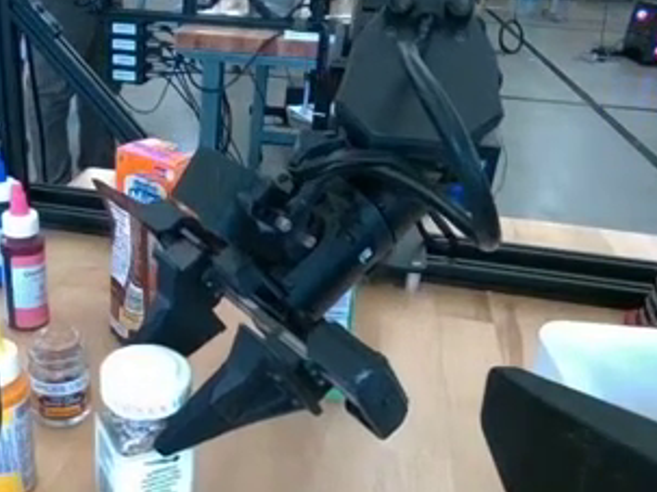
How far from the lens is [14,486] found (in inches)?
14.43

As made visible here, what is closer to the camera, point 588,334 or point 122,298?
point 588,334

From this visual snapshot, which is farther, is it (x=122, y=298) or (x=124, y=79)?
(x=124, y=79)

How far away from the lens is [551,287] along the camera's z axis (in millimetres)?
690

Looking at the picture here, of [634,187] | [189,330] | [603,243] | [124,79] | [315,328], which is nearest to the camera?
[315,328]

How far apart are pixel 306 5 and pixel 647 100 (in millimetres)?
3707

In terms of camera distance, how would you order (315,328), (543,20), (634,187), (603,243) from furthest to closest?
(543,20) > (634,187) > (603,243) > (315,328)

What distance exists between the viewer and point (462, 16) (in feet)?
1.01

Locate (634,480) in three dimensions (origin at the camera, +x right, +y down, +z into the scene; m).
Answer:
(0.033, 0.026, 0.084)

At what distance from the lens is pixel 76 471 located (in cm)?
40.2

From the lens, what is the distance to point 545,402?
0.10 m

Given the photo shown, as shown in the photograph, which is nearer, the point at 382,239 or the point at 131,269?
the point at 382,239

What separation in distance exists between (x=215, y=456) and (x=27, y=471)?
11.8cm

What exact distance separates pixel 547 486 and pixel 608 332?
407 millimetres

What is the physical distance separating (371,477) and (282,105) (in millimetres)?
3264

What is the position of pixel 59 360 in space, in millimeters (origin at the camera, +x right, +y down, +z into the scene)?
(-168, 72, 417)

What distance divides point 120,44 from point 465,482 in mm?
1687

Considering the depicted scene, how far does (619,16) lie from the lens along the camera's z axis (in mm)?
6171

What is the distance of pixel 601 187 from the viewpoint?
3.60 meters

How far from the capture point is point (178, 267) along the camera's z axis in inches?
14.14

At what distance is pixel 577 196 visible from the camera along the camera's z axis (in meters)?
3.45

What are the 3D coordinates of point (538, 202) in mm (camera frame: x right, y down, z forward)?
(883, -184, 3315)

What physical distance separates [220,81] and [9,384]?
166.2 centimetres
